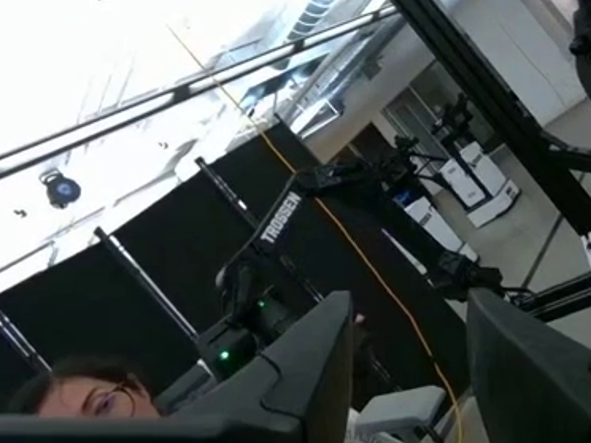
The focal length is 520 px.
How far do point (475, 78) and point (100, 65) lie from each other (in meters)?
2.889

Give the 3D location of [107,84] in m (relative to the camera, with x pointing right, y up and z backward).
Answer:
(-1.109, 0.815, -3.211)

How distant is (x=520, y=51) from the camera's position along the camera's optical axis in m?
4.666

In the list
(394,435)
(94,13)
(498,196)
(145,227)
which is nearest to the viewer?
(394,435)

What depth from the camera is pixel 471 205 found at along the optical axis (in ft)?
16.500

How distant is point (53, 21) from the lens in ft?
8.942

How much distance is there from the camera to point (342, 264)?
2582mm

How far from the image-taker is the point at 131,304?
2184mm

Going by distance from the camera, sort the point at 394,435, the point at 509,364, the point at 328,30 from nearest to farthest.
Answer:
the point at 509,364, the point at 394,435, the point at 328,30

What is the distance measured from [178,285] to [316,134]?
8.965 ft

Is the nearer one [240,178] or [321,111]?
[240,178]

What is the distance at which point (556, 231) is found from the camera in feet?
11.952

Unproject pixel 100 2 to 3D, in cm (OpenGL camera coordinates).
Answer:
(-102.8, 117.2, -287.9)

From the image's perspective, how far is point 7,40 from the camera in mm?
2612

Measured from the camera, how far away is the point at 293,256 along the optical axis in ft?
8.228

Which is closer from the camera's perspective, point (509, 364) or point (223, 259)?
point (509, 364)

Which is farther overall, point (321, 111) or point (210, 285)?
point (321, 111)

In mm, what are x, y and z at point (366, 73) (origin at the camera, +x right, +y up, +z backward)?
(700, 1446, -4982)

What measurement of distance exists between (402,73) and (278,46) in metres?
1.409

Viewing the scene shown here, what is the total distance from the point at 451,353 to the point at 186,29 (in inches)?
103.29

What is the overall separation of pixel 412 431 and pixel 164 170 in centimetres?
321.6

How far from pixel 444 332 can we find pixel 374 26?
10.914ft

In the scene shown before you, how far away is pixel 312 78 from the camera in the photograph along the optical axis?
15.803 feet
